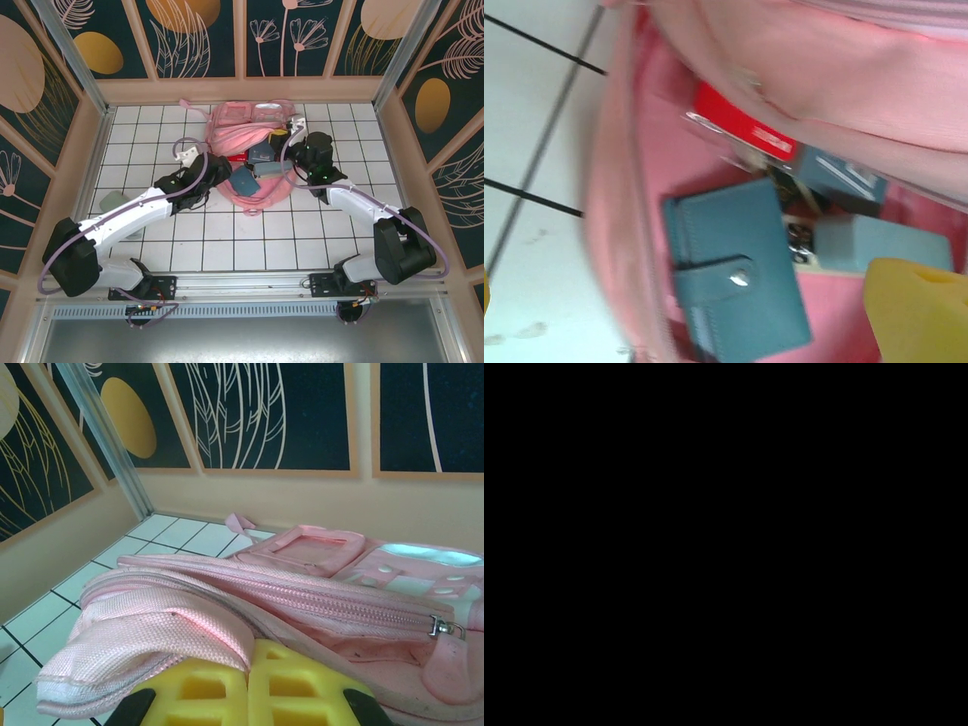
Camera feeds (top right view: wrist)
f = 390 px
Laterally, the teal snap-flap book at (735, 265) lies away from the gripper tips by 38mm right.
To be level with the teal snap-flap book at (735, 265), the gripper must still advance 106mm.
